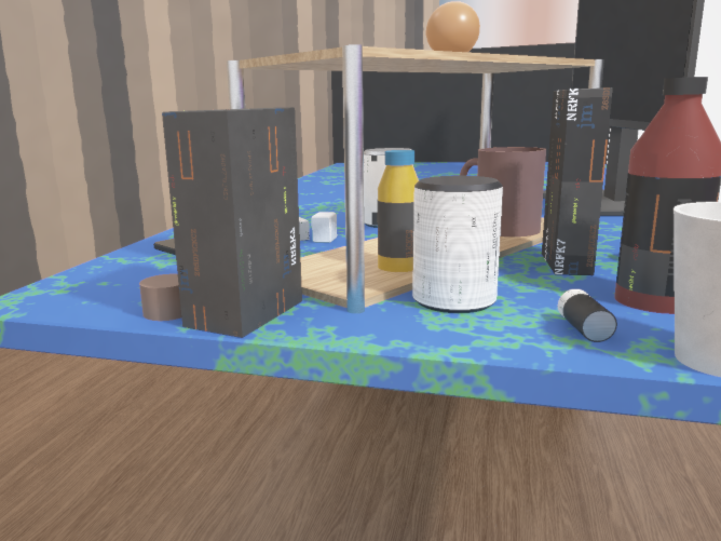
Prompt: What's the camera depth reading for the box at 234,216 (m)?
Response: 0.440

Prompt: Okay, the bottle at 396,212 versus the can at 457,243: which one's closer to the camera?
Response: can

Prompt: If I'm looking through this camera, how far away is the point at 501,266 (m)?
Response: 0.666

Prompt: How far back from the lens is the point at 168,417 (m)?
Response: 1.749

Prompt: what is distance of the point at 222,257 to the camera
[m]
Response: 0.453

